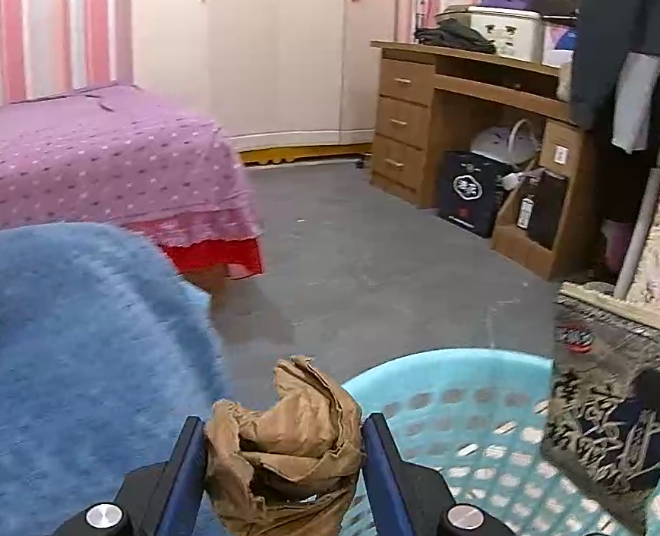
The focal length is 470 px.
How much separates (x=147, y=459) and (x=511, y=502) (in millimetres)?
278

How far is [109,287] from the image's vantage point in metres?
0.334

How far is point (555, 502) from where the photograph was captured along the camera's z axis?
292mm

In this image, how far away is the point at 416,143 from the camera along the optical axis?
2.053 meters

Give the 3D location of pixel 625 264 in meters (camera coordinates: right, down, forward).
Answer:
(0.998, -0.036, 1.358)

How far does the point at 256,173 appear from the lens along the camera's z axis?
246.1 cm

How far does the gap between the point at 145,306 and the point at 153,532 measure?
30.8 centimetres

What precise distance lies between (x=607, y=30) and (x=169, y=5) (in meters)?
1.916

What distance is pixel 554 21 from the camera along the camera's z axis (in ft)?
5.273

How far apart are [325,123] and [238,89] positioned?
1.903ft

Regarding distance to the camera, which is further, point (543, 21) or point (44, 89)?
point (44, 89)

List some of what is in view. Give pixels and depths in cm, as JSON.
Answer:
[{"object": "wooden desk", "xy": [479, 110], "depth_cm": 198.7}, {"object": "blue knitted cloth", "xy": [40, 408], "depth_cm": 20.9}, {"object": "crumpled brown paper ball", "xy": [284, 461], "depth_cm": 9.7}]

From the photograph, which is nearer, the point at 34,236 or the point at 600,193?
the point at 34,236

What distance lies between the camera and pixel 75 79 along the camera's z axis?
2.371 meters

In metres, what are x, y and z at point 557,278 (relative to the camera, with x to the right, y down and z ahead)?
(0.838, 0.021, 1.589)

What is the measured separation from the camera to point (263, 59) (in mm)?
2363

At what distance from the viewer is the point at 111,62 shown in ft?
8.055
